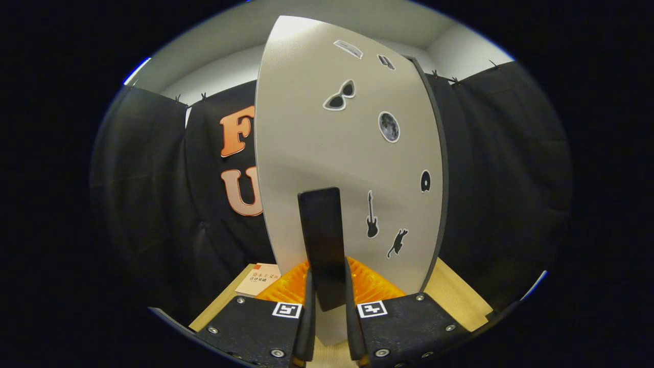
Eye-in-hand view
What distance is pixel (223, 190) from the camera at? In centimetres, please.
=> 75.7
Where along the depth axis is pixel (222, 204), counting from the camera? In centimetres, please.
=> 76.4
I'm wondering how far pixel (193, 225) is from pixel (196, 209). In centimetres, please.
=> 11.3
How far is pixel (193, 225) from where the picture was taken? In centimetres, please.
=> 71.2
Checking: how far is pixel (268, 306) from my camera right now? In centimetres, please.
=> 6.5
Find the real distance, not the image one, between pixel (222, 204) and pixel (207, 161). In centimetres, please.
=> 29.5
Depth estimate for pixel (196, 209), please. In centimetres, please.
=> 74.3
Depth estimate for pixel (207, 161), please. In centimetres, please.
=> 74.3
